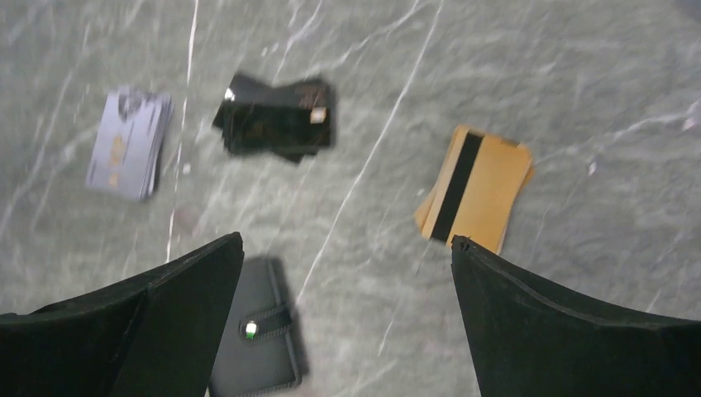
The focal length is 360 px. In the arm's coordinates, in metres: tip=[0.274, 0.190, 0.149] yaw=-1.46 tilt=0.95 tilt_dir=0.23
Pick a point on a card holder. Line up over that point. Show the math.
Card holder: pixel (256, 363)
Where the gripper would land: (380, 232)
Error right in the image ≈ -0.102 m
Error up in the image ≈ -0.107 m
Image right, in the arm's axes = (cos(yaw), sin(yaw)) = (cos(-1.46), sin(-1.46)) = (0.111, -0.994)
Image up, in the arm's axes = (-sin(yaw), cos(yaw)) = (0.994, 0.111)
Move = error right · image right + error up · image up = -0.102 · (0.111, -0.994) + (-0.107) · (0.994, 0.111) = (-0.118, 0.090) m
Target = tip + move = (0.274, 0.190) + (-0.118, 0.090) = (0.156, 0.280) m
Distance to move = √((-0.118)² + 0.090²) = 0.148 m
Lined up before moving (within 0.02 m)? 0.148 ≥ 0.02, so no
